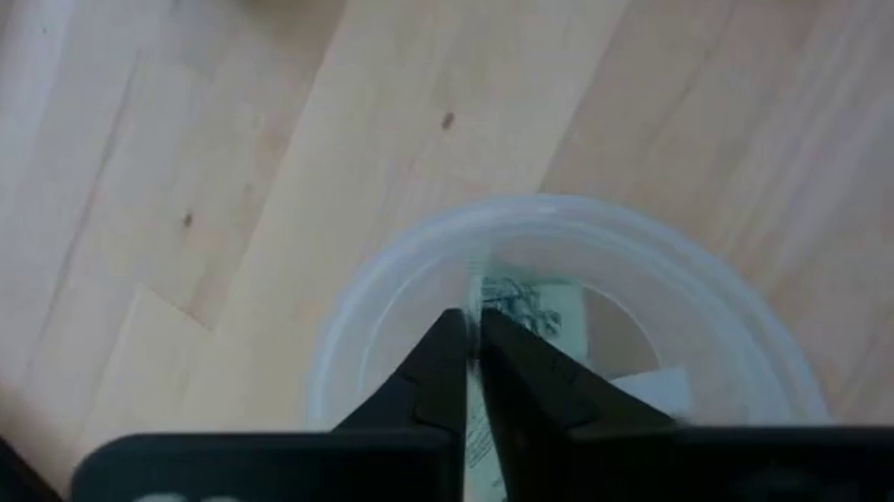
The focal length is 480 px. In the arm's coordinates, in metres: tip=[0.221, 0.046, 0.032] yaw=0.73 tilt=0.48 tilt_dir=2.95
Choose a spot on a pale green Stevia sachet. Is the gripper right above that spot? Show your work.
Pale green Stevia sachet: at (536, 312)
Spot straight below the gripper: (498, 304)
Offset right in the picture ~ 0.012 m
Offset up in the picture ~ -0.001 m
Picture right, in the arm's axes = (cos(yaw), sin(yaw)) = (cos(0.73), sin(0.73)) = (0.745, 0.667)
Picture up, in the arm's axes = (-sin(yaw), cos(yaw)) = (-0.667, 0.745)
Move = offset right * picture right + offset up * picture up = 0.012 * (0.745, 0.667) + (-0.001) * (-0.667, 0.745) = (0.010, 0.007) m
Goal = tip + move = (0.221, 0.046) + (0.010, 0.007) = (0.231, 0.053) m
Length of the move = sqrt(0.010**2 + 0.007**2) = 0.012 m
Lined up (within 0.02 m)? 0.012 < 0.02, so yes
